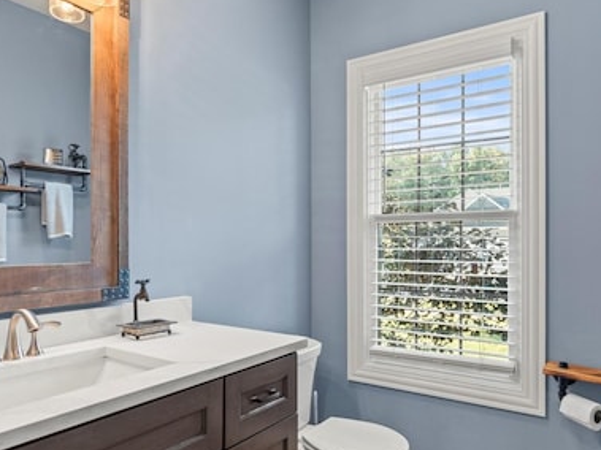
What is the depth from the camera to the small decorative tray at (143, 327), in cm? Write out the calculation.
Opposite edges: (120, 331), (175, 323)
True size parallel to the image plane ≈ 17.5 cm
Apparent size = √((175 − 120)² + (331 − 323)²) = 56 px
Focal length ≈ 480 px
Distance = focal length × true size ÷ apparent size = 480 × 17.5 ÷ 56 = 150.0 cm
